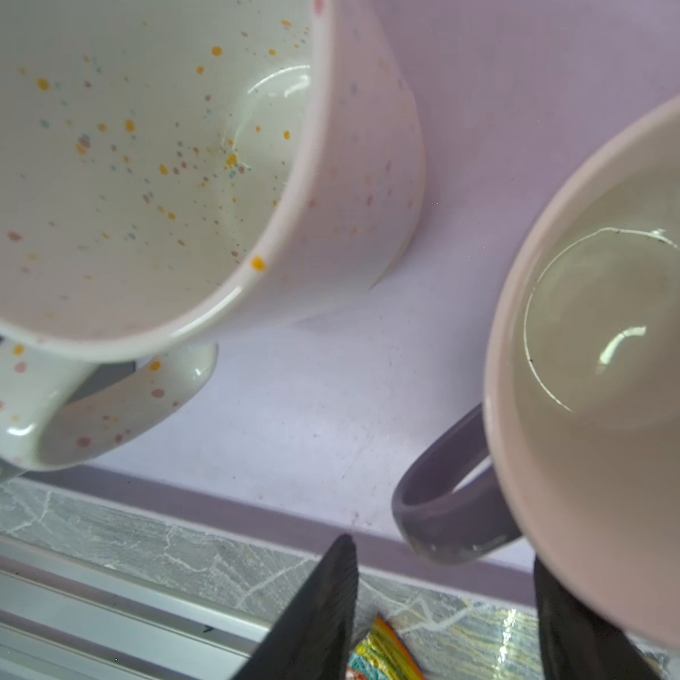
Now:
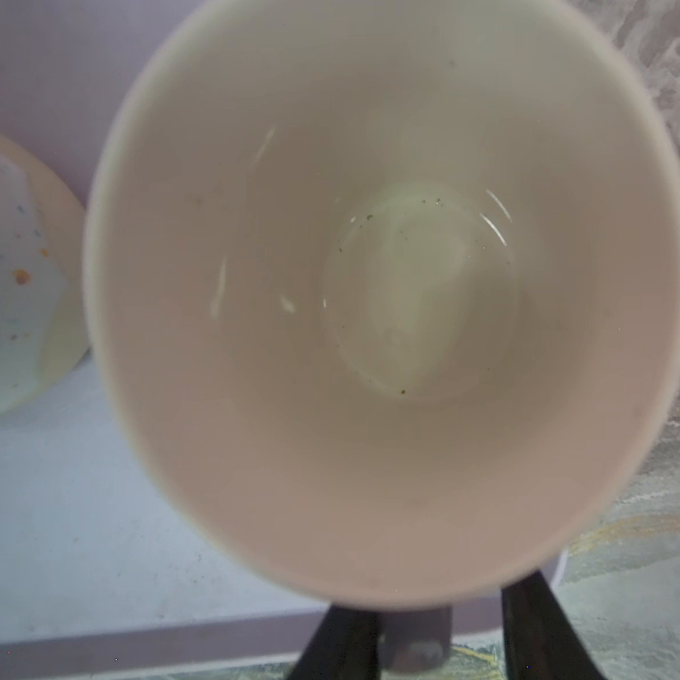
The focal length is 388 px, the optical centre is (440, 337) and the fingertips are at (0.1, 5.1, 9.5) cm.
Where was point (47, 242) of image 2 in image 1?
[420, 168]
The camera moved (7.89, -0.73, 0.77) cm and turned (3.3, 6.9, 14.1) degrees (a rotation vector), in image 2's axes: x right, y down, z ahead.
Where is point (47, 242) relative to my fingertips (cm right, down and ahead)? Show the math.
Match in image 1: (420, 168)
Lens distortion: small
Corrected for the turn = (420, 168) rotated by (-3.3, -6.9, -14.1) degrees = (336, 206)
Shift in x = 336 - 47 = 289 px
Pixels from centre = 336 - 440 = -104 px
Depth = (focal length · move right - pixels from centre · move ahead) / shift = (388 · 7.89 - (-104) · 0.77) / 289 = (3061.32 - (-80.08)) / 289 = 3141.4 / 289 = 10.9 cm
Right of the camera ≈ -11.1 cm
Down from the camera ≈ -2.5 cm
Offset = (right, down, depth) - fingertips = (-11.1, -2.5, 10.9) - (0.1, 5.1, 9.5) = (-11.2, -7.6, 1.4) cm
Is that point where the fingertips would close? no
